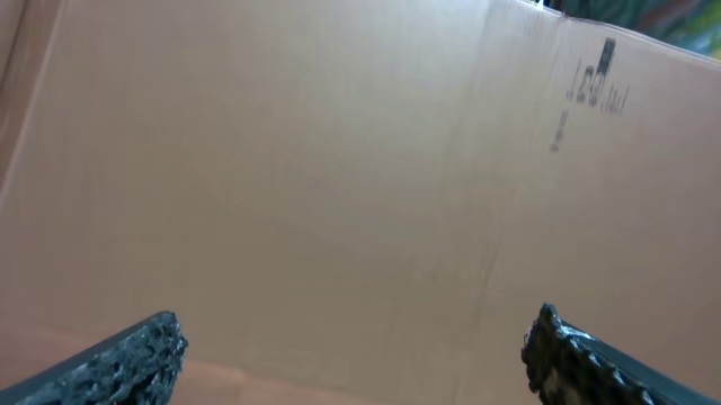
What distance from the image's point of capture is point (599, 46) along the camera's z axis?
26.03 inches

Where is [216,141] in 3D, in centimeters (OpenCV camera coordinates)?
(-23.9, -10.3, 60.3)

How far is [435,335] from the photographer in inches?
25.84

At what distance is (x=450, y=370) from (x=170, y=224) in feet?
1.803

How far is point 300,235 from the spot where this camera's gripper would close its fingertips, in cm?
53.9

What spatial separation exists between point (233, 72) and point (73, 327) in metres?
0.486

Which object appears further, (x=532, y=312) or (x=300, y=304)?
(x=532, y=312)

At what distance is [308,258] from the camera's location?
627 millimetres

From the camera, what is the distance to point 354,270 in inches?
25.04

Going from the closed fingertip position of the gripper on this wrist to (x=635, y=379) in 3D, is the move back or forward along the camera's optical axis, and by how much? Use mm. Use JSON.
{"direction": "back", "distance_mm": 33}

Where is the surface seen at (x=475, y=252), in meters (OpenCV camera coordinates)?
(0.206, 0.089, 0.659)

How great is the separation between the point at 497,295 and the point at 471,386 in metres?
0.174

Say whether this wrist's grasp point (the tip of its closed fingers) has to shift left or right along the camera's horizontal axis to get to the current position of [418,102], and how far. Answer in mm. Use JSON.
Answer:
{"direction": "right", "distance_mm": 100}

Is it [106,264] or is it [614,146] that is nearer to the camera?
[106,264]

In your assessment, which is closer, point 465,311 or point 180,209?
point 180,209

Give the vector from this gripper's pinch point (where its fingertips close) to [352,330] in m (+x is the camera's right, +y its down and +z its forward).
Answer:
(-0.015, 0.188, 0.544)

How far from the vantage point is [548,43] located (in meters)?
0.652

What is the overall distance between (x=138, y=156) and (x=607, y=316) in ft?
2.904

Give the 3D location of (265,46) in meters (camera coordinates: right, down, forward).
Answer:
(-0.159, -0.260, 0.604)

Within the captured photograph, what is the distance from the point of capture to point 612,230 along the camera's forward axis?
0.679 metres

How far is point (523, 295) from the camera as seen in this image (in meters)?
0.672

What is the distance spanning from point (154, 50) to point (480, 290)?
0.689 metres

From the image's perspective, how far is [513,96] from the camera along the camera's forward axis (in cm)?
65.1

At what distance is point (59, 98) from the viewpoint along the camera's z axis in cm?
57.5

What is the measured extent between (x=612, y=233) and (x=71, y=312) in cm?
95.5
